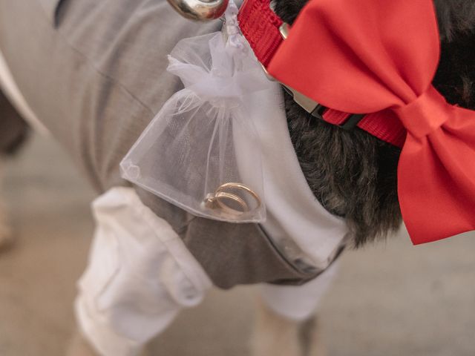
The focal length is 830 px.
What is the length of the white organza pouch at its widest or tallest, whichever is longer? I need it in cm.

9.3 cm

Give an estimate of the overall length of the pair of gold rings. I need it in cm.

2.4 cm

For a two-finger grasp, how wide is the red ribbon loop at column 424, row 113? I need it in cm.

1.9 cm

